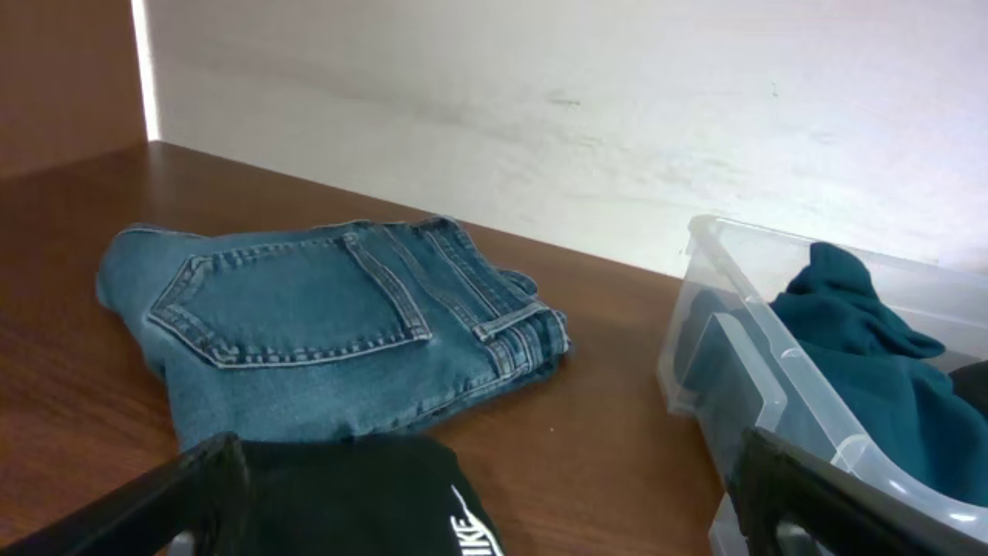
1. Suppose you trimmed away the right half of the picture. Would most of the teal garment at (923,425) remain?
no
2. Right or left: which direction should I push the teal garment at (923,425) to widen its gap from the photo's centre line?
right
